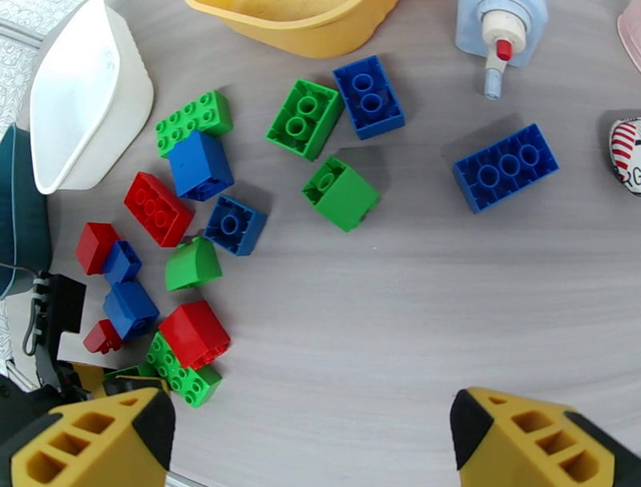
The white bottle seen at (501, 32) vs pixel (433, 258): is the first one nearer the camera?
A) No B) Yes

B

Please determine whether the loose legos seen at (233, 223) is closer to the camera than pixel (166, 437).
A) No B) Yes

A

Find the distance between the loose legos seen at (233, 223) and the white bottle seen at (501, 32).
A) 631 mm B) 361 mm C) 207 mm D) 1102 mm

C

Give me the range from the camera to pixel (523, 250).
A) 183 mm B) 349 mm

A

